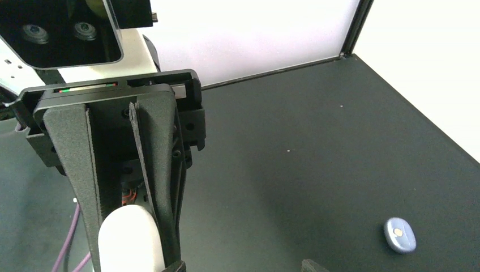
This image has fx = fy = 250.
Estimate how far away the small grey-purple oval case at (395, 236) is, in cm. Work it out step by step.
Actual span ≈ 5.1 cm
Endpoints: (386, 240), (413, 231)
Span in pixels = √((413 - 386)² + (240 - 231)²) = 28 px
Depth = focal length · actual span / span in pixels = 250 · 5.1 / 28 = 45.5 cm
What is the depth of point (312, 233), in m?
0.463
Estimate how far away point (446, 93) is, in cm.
61.2
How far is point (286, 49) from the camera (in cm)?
80.2
